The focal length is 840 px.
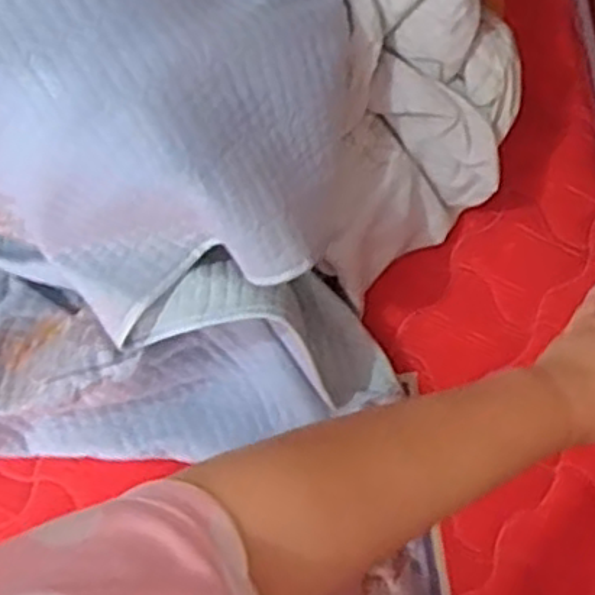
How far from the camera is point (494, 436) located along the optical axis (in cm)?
45.3

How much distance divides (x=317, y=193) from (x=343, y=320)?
0.577 ft

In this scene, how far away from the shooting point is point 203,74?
66.6cm

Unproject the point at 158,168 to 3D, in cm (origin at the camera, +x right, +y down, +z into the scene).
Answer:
(-10.6, -10.1, 66.7)

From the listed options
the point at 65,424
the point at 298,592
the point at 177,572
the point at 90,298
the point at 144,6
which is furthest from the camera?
the point at 65,424

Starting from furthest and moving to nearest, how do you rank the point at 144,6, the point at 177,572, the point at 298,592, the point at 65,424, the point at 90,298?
the point at 65,424, the point at 90,298, the point at 144,6, the point at 298,592, the point at 177,572

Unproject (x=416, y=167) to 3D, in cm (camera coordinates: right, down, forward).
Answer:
(12.2, -13.4, 84.5)

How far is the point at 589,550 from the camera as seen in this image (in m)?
0.855

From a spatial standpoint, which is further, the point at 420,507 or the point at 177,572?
the point at 420,507

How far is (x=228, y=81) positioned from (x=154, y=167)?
3.62 inches

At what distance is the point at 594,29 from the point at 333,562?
0.686 metres

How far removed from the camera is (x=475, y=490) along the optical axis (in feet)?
1.512

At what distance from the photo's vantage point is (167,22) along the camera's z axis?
668 millimetres

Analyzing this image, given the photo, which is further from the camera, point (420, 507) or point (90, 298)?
point (90, 298)

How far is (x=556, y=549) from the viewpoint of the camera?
863 mm

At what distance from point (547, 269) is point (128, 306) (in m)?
0.437

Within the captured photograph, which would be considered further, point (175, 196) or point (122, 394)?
point (122, 394)

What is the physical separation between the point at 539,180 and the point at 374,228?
0.699 ft

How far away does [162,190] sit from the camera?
67.8 centimetres

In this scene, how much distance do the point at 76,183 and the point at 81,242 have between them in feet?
0.317

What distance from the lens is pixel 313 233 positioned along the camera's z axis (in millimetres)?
711

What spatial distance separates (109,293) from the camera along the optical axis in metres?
0.787

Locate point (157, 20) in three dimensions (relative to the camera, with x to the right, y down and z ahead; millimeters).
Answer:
(-108, -217, 665)
